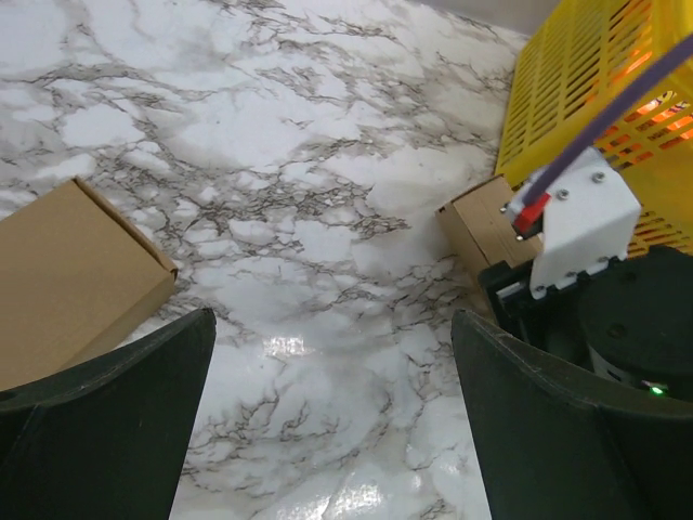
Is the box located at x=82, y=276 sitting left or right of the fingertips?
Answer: Left
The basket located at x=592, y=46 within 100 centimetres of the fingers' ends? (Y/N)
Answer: Y
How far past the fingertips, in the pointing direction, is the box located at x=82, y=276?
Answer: 8 centimetres
